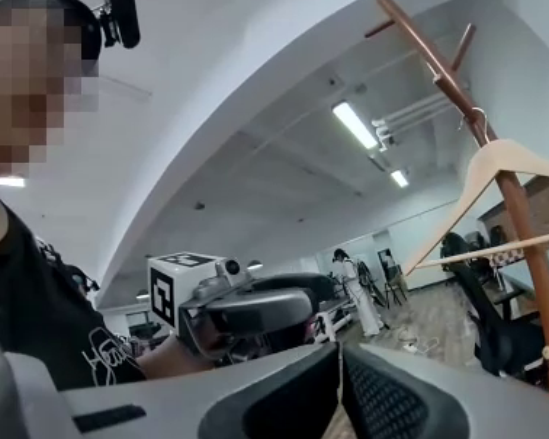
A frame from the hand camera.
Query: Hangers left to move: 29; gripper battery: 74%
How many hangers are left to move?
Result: There are 29 hangers left to move.
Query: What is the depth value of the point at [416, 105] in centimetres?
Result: 207
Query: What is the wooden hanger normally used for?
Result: It is normally used for hanging up clothes.
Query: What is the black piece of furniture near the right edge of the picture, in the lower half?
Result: It is an office chair.
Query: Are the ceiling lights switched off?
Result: No, the ceiling lights are on.
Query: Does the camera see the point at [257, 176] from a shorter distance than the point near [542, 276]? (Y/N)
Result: N.
